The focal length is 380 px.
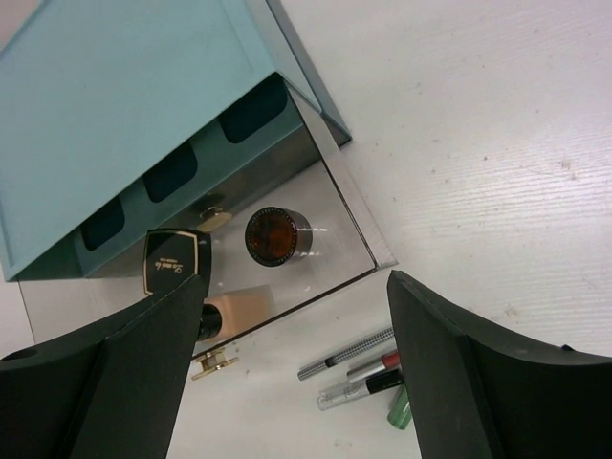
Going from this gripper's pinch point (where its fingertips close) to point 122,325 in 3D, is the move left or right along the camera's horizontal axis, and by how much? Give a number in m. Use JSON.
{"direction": "left", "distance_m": 0.040}

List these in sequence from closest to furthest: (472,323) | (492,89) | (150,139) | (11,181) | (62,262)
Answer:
(472,323), (150,139), (492,89), (11,181), (62,262)

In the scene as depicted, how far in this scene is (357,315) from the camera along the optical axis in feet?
1.227

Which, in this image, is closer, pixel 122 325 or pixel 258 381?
pixel 122 325

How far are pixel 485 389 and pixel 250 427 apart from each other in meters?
0.407

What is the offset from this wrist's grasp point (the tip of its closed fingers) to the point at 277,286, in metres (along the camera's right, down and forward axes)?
(-0.028, 0.040, 0.265)

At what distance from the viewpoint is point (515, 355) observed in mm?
67

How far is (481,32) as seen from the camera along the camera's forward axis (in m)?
0.346

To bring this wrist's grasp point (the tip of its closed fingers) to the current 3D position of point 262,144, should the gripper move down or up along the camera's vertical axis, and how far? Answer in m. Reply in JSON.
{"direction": "up", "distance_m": 0.096}

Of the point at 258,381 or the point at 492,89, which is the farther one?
the point at 258,381

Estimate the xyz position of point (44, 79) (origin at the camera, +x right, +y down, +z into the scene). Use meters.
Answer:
(-0.250, -0.145, 0.354)

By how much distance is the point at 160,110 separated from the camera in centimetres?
28.5

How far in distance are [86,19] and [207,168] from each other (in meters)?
0.167

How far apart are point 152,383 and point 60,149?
0.317 meters

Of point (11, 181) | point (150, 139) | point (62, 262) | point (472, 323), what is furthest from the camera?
point (62, 262)

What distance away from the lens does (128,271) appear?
1.509 ft

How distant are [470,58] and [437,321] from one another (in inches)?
13.22

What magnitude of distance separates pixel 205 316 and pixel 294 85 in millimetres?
169

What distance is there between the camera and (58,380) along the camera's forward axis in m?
0.064

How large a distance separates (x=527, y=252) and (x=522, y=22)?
0.671 feet

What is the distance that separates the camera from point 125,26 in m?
0.310

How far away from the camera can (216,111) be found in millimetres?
260

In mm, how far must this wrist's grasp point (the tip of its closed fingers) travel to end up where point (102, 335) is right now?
76

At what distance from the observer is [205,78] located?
0.268 m

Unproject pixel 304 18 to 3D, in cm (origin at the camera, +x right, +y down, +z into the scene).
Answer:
(-0.4, -24.3, 42.6)

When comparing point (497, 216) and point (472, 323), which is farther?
point (497, 216)

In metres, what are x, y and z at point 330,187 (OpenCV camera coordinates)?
(0.023, -0.046, 0.396)
